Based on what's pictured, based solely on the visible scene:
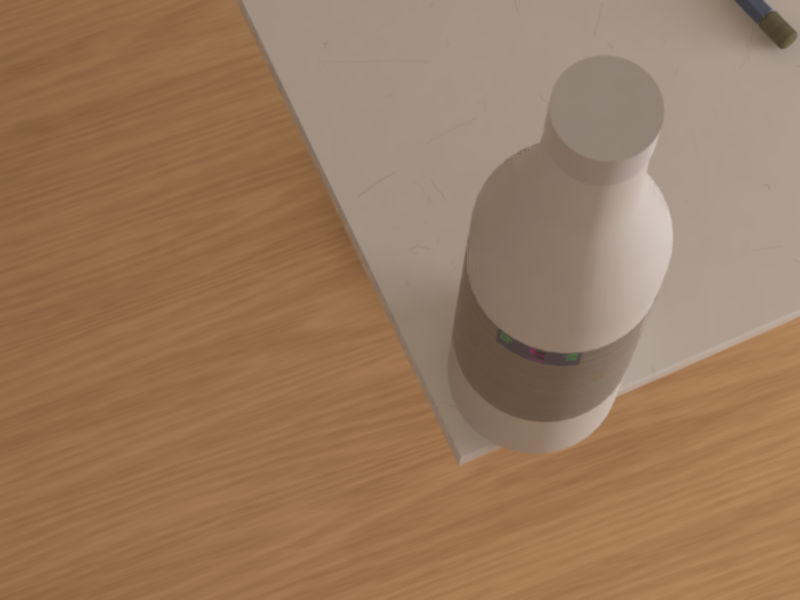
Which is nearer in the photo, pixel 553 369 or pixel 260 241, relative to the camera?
pixel 553 369

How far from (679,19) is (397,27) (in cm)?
10.4

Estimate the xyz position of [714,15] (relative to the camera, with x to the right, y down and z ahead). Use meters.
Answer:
(0.115, -0.104, 0.903)

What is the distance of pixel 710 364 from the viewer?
0.999m

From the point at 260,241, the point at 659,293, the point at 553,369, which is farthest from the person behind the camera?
the point at 260,241

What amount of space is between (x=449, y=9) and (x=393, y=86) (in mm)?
37

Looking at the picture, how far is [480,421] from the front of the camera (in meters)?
0.835

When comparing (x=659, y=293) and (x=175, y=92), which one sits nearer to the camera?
(x=659, y=293)

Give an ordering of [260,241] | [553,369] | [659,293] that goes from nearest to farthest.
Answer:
[553,369] → [659,293] → [260,241]

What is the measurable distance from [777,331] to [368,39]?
226 mm

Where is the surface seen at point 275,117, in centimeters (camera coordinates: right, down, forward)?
(-5.2, -7.6, 102.8)

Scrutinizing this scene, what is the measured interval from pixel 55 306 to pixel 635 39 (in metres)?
0.265

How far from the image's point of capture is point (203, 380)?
990 mm

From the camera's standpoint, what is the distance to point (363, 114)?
34.88 inches

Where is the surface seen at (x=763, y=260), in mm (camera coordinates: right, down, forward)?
(129, -14, 873)

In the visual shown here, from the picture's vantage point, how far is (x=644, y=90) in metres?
0.640

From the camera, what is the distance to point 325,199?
1017 millimetres

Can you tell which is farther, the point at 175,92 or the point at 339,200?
the point at 175,92

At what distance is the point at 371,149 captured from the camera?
882 millimetres

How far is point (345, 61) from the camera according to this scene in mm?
892

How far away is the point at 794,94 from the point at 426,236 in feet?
0.477

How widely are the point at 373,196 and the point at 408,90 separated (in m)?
0.043

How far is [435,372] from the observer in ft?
2.806
